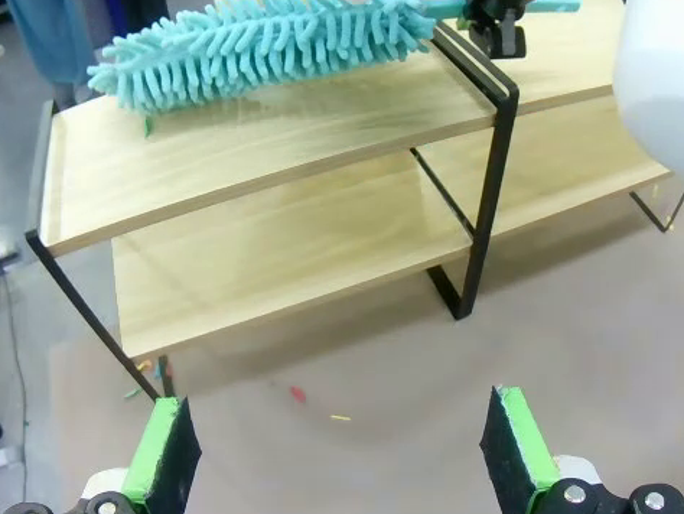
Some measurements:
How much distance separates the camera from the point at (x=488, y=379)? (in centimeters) 64.6
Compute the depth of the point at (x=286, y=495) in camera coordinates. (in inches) 22.4
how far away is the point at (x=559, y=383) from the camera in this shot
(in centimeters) 63.2
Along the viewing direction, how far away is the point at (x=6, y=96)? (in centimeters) 280.1
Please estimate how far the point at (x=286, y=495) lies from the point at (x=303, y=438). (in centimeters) 7.6
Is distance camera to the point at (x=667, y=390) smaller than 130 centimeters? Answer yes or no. yes
